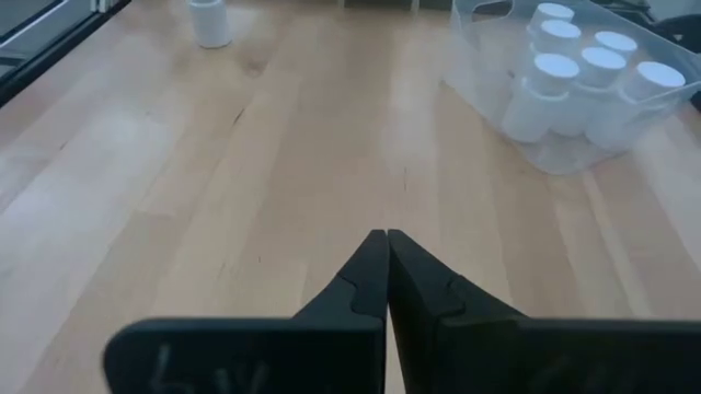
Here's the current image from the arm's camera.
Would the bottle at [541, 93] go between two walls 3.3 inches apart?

Yes.

